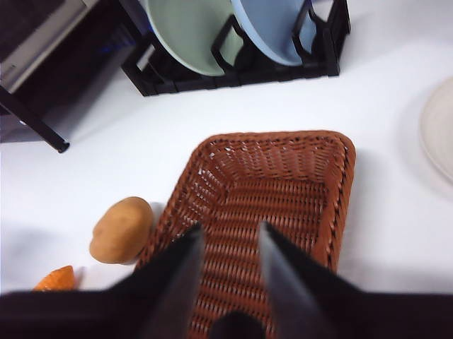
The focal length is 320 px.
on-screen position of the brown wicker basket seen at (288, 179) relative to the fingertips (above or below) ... above
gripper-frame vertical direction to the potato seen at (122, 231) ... down
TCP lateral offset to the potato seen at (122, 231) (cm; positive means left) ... +13.4
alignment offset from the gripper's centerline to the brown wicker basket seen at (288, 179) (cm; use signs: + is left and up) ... [-7.0, -8.6]
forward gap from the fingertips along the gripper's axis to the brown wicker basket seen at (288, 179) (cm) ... 26.5
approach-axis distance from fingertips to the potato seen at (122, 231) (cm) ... 23.2
